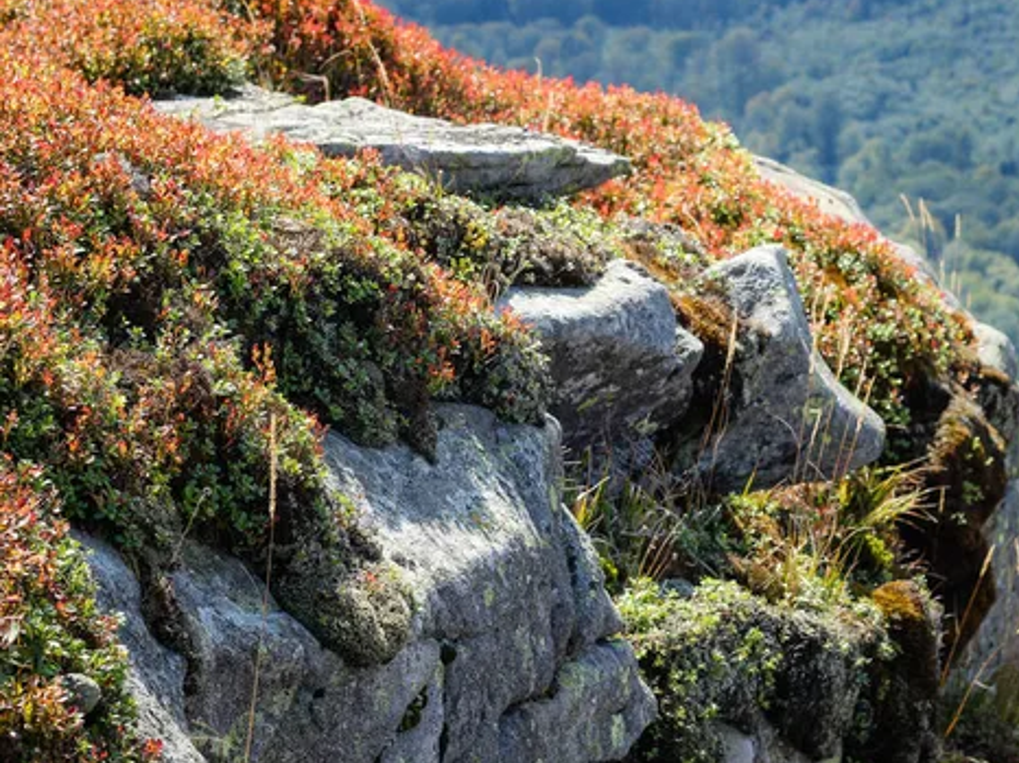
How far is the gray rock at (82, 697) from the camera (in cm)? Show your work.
Opposite edges: (83, 674), (83, 716)
True span: about 11.8 cm
Span in the image = 716 - 674 = 42 px
Focal length: about 1480 px
Distance = focal length * true span / span in the image = 1480 * 11.8 / 42 = 415.8 cm
